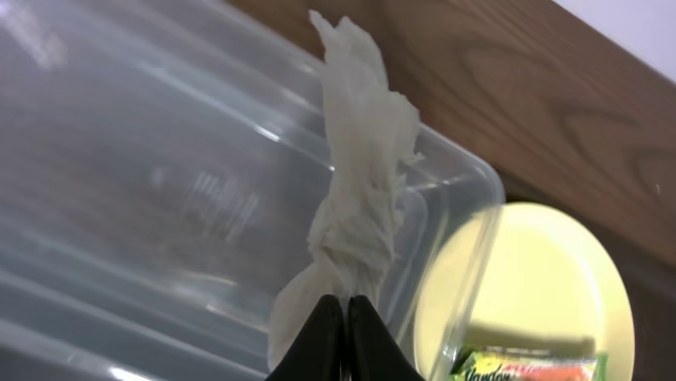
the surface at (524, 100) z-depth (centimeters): 29.3
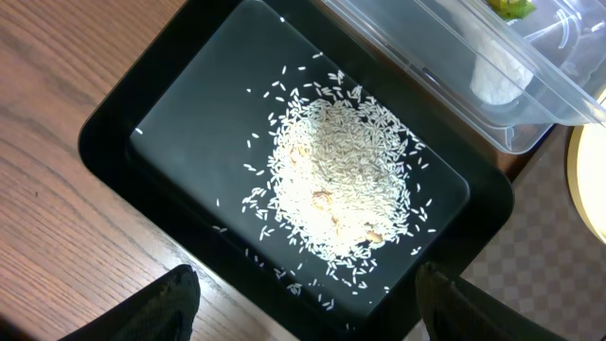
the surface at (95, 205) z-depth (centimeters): 24.9
